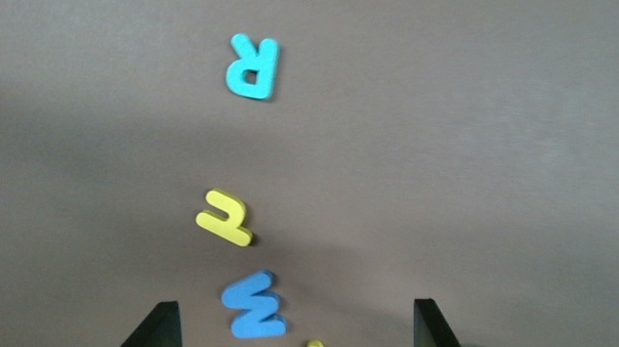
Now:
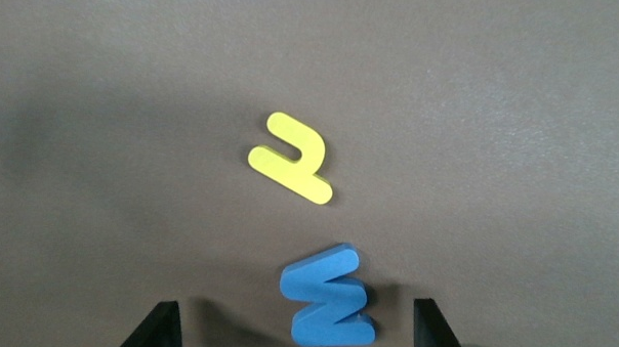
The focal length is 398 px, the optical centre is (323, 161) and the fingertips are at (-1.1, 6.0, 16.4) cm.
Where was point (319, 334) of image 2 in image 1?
[249, 329]
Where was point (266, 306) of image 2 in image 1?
[212, 314]
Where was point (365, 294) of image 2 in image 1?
[277, 302]
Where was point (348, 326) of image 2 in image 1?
[268, 323]
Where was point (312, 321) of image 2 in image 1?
[244, 322]
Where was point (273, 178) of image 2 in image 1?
[211, 231]
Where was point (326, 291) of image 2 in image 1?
[251, 301]
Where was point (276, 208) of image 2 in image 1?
[216, 249]
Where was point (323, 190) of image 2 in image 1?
[244, 237]
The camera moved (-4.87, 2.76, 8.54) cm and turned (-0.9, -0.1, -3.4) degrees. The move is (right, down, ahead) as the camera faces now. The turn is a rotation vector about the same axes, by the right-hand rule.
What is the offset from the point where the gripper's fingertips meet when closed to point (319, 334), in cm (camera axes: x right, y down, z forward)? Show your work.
Match in image 1: (249, 329)
Lens distortion: small
With the camera's turn undone = (249, 329) rotated by (0.9, 0.1, 3.4) degrees = (241, 317)
Parallax in x = 241 - 319 = -78 px
Pixels from centre = 241 - 323 = -82 px
Depth = (focal length * move right - pixels from centre * move ahead) / parallax = (398 * (-4.87) - (-82) * 8.54) / (-78) = (-1938.26 - (-700.28)) / (-78) = -1237.98 / (-78) = 15.9 cm
Right of the camera = (x - centre x) * depth / focal length = (319 - 323) * 15.9 / 398 = -0.2 cm
Down from the camera = (y - centre y) * depth / focal length = (334 - 161) * 15.9 / 398 = 6.9 cm
From the fingertips = (right, down, depth) - fingertips = (-0.2, 6.9, 15.9) - (-1.1, 6.0, 16.4) = (0.9, 0.9, -0.5) cm
Between the fingers? yes
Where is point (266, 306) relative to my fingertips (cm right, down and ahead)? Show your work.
Match in image 1: (212, 314)
Lens distortion: small
With the camera's turn undone = (212, 314) rotated by (0.9, 0.1, 3.4) degrees = (205, 300)
Parallax in x = 205 - 266 = -61 px
Pixels from centre = 205 - 323 = -118 px
Depth = (focal length * move right - pixels from centre * move ahead) / parallax = (398 * (-4.87) - (-118) * 8.54) / (-61) = (-1938.26 - (-1007.72)) / (-61) = -930.54 / (-61) = 15.3 cm
Right of the camera = (x - centre x) * depth / focal length = (266 - 323) * 15.3 / 398 = -2.2 cm
Down from the camera = (y - centre y) * depth / focal length = (306 - 161) * 15.3 / 398 = 5.6 cm
From the fingertips = (right, down, depth) - fingertips = (-2.2, 5.6, 15.3) - (-1.1, 6.0, 16.4) = (-1.1, -0.4, -1.1) cm
Between the fingers? yes
